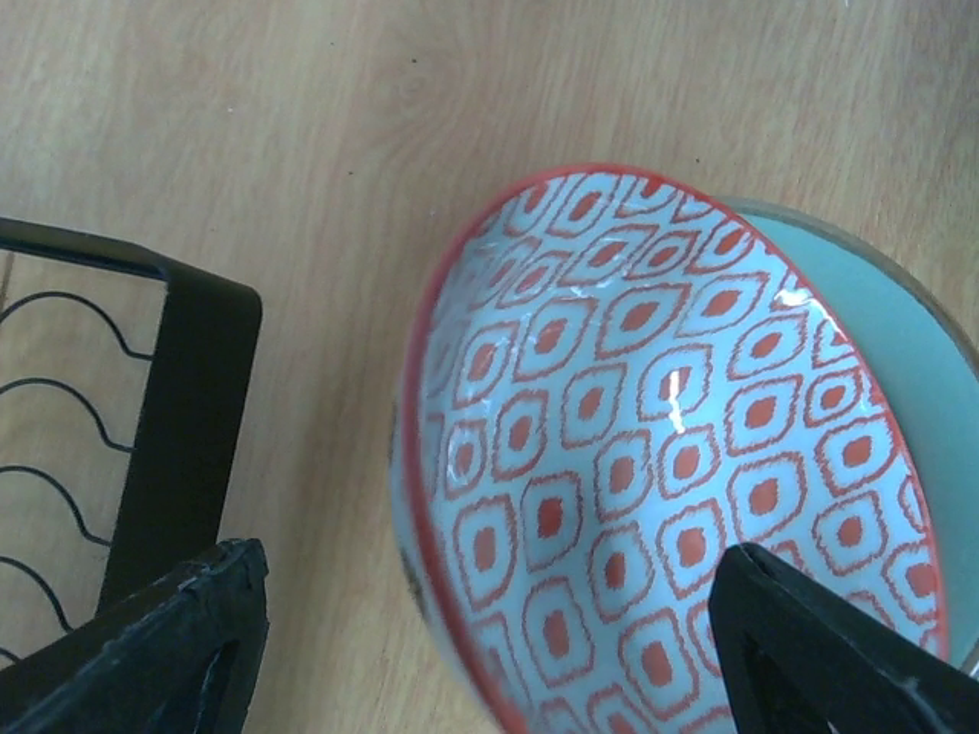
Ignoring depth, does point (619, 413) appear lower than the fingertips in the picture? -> no
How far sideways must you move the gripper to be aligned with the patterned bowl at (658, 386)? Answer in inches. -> right: 1.6
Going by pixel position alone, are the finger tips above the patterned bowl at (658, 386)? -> no
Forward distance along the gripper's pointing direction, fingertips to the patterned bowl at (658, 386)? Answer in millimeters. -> 58
